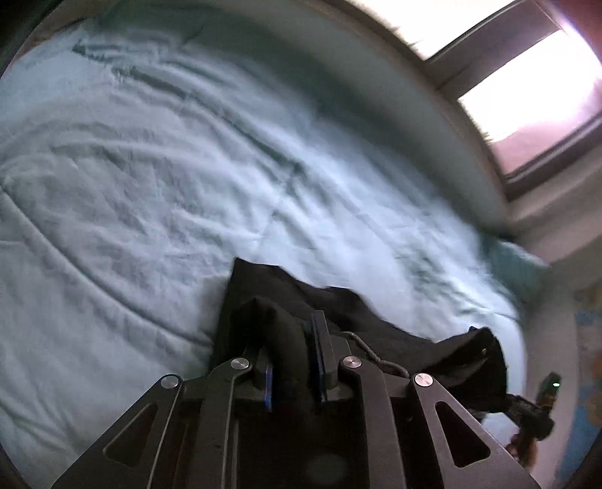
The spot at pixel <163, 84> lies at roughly 26.5 cm from the camera.
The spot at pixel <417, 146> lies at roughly 55.8 cm from the camera.
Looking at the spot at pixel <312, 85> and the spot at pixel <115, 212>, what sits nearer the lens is the spot at pixel <115, 212>.
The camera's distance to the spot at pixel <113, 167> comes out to 20.1 cm.
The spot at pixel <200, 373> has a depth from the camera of 20.5 cm.
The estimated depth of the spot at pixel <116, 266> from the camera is 18.5 cm.
